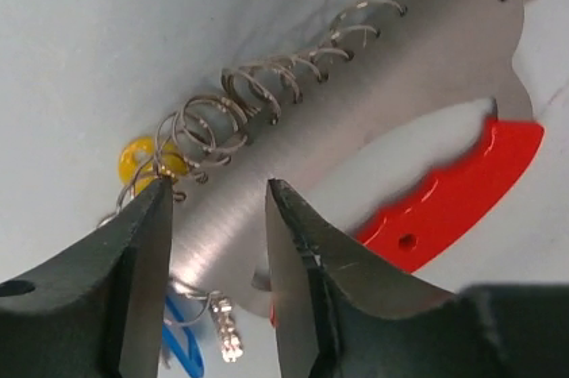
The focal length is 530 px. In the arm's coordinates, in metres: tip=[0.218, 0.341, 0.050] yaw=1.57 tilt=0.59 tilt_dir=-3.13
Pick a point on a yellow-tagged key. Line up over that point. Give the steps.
Yellow-tagged key: at (139, 151)
Spot straight below the gripper: (219, 159)
Offset right in the picture ≈ -0.027 m
Offset up in the picture ≈ -0.001 m
Picture right, in the arm's axes = (cos(yaw), sin(yaw)) = (cos(1.57), sin(1.57)) = (0.001, 1.000)
Picture up, in the arm's axes = (-sin(yaw), cos(yaw)) = (-1.000, 0.001)
Move = offset right · picture right + offset up · picture up = -0.027 · (0.001, 1.000) + (-0.001) · (-1.000, 0.001) = (0.001, -0.027) m
Goal = tip + move = (0.218, 0.341) + (0.001, -0.027) = (0.219, 0.314) m
Distance to move = √(0.001² + (-0.027)²) = 0.027 m
Lined up before moving (within 0.02 m)? 0.027 ≥ 0.02, so no
